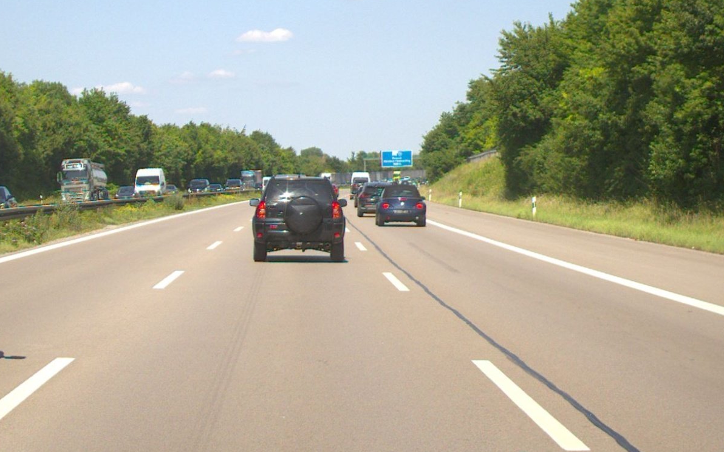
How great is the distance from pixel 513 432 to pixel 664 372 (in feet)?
14.7

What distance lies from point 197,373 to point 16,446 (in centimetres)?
465

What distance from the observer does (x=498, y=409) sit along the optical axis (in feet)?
46.5

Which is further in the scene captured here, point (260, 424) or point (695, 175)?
point (695, 175)

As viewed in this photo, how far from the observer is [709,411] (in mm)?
14234

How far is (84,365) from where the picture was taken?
1703 centimetres

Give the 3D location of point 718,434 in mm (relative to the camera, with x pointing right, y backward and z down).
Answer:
(2191, -12877, 1276)

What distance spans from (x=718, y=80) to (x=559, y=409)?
189 ft

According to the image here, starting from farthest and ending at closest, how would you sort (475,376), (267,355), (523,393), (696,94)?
(696,94), (267,355), (475,376), (523,393)

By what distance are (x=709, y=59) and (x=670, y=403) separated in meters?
51.6

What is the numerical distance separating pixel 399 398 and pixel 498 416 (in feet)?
4.07

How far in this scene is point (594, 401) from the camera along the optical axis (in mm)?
14773

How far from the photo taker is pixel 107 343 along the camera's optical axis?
1936 cm

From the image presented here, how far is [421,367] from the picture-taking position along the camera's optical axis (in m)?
17.2

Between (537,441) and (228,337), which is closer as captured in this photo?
(537,441)

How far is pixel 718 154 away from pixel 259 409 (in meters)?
58.2

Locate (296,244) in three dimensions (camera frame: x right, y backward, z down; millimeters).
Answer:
(-1212, -38608, 350)

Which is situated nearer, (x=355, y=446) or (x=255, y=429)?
(x=355, y=446)

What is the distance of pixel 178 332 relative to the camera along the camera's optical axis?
20.5 m

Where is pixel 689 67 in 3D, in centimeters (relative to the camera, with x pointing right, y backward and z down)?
(1124, -7179, -543)

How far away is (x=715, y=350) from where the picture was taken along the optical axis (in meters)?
19.4

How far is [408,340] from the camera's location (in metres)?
20.1

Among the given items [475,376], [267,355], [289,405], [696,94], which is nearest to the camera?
[289,405]
